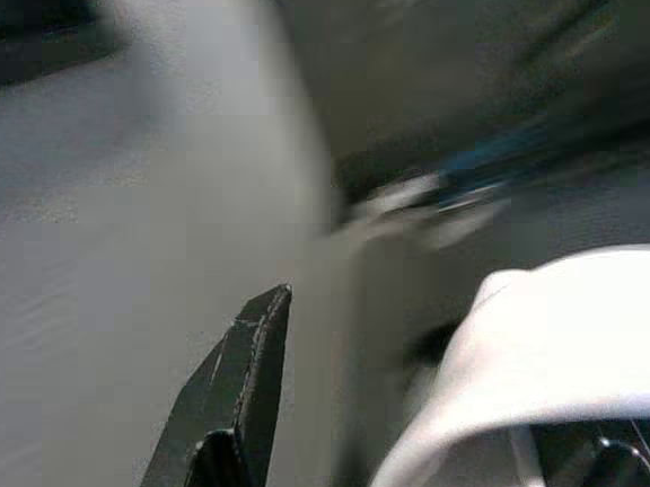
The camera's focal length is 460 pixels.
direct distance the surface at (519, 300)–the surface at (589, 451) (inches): 1.2
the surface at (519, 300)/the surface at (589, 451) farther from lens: surface at (519, 300)
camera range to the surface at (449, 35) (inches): 11.2
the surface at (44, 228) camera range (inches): 12.0
